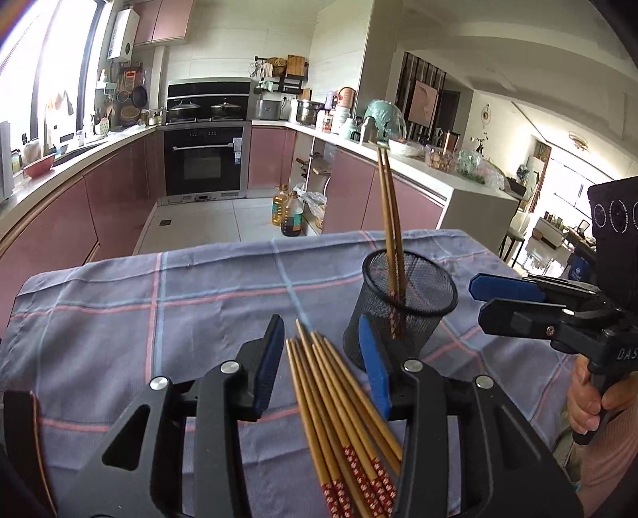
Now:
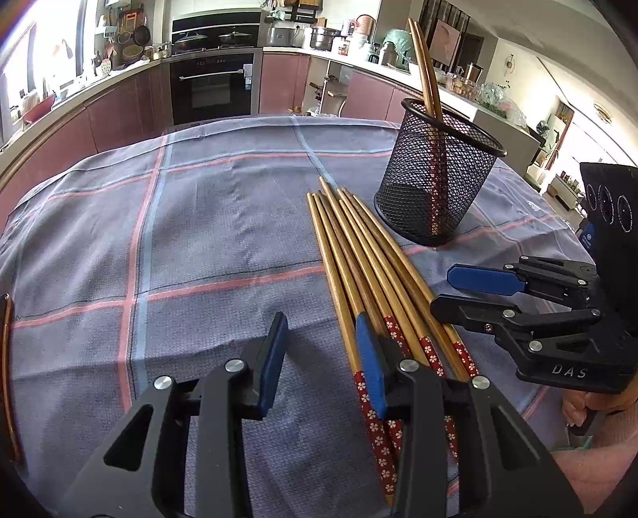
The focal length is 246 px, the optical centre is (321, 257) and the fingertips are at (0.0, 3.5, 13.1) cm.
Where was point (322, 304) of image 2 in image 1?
[297, 437]
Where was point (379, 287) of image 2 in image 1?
[341, 424]
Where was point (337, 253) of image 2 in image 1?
[309, 397]
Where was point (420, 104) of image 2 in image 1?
[383, 252]
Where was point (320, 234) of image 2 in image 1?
[296, 379]
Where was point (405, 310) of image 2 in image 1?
[360, 440]
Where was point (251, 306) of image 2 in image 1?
[246, 440]
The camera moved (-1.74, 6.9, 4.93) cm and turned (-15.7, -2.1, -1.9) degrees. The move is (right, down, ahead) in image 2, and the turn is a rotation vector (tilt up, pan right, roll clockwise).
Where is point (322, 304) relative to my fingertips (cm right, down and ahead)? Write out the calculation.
Same point in image 1: (297, 437)
Lens distortion: too large to triangulate
Depth ≈ 14.2 cm
Right of the camera = (x − centre x) × depth / focal length = (322 − 321) × 14.2 / 246 = 0.1 cm
Down from the camera = (y − centre y) × depth / focal length = (304 − 257) × 14.2 / 246 = 2.7 cm
From the fingertips = (right, down, depth) − fingertips = (0.1, 2.7, 14.2) − (0.0, 3.5, 13.1) = (0.1, -0.8, 1.1) cm
Is that point where the fingertips would close? maybe
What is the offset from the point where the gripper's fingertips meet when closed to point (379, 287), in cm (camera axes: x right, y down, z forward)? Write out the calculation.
Same point in image 1: (341, 424)
Lens distortion: too large to triangulate
Depth ≈ 15.1 cm
Right of the camera ≈ 3.7 cm
Down from the camera ≈ 1.9 cm
From the fingertips = (right, down, depth) − fingertips = (3.7, 1.9, 15.1) − (0.0, 3.5, 13.1) = (3.7, -1.6, 2.0) cm
Is that point where the fingertips would close? no
